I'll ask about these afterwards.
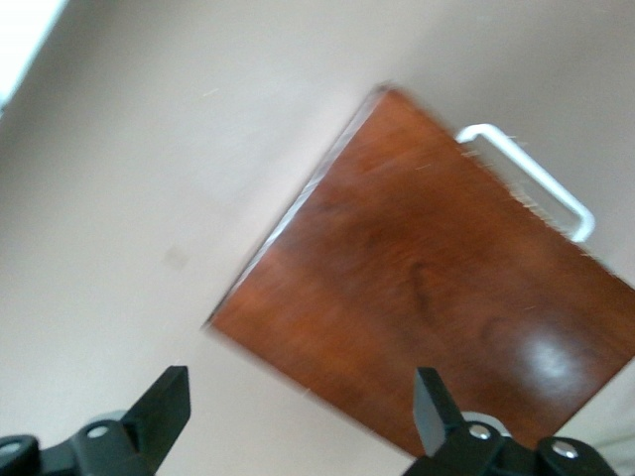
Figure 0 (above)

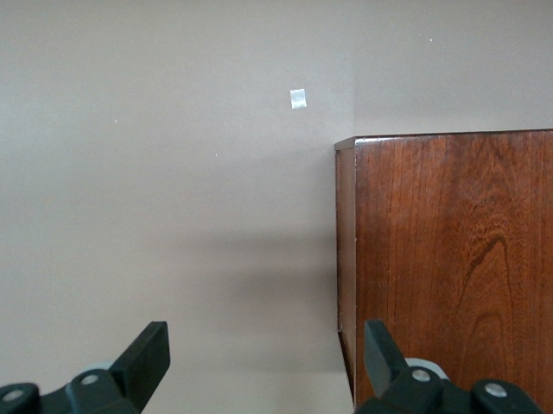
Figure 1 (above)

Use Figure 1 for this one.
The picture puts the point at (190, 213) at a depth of 58.9 cm.
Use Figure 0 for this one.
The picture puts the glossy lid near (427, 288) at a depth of 33.4 cm.
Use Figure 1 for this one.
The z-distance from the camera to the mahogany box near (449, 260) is 36.9 cm.
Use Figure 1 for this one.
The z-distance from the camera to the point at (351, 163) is 38.6 cm.
